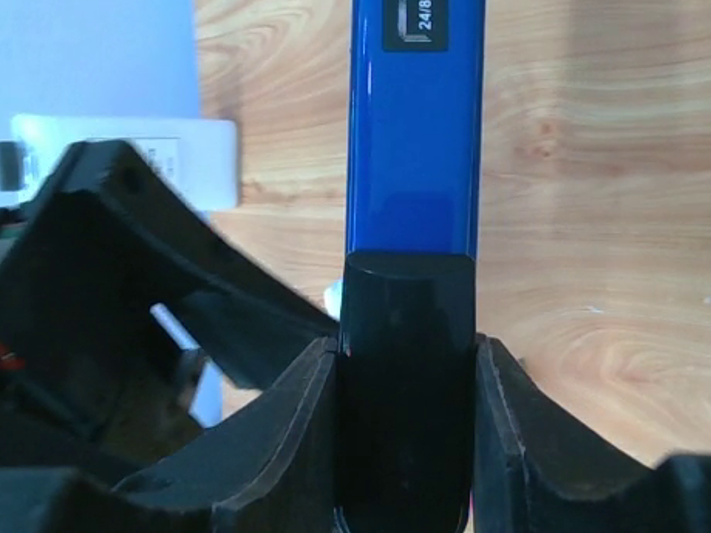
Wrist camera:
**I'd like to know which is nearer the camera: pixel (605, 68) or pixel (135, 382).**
Pixel (135, 382)

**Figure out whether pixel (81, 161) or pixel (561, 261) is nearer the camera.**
Pixel (81, 161)

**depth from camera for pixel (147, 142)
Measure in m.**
Around 0.526 m

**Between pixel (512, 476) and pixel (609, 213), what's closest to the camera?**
Pixel (512, 476)

